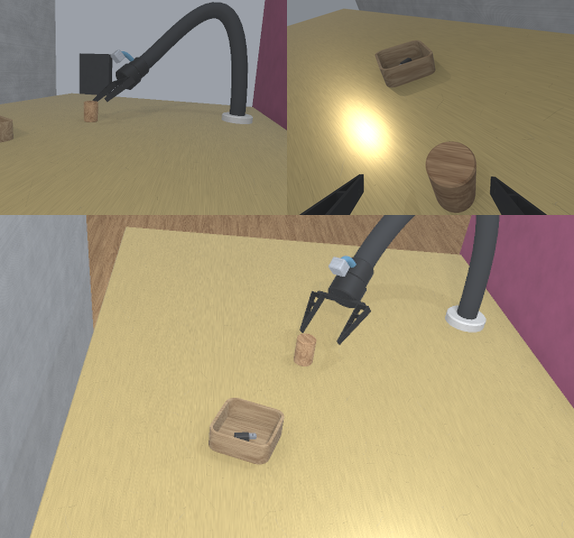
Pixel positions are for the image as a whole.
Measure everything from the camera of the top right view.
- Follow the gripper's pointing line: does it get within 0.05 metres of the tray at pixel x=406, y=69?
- no
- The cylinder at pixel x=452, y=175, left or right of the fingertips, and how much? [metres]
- right by 0.018 metres
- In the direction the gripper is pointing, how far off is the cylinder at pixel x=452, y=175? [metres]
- 0.005 metres
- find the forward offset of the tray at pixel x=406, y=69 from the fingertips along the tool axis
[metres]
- 0.199 metres
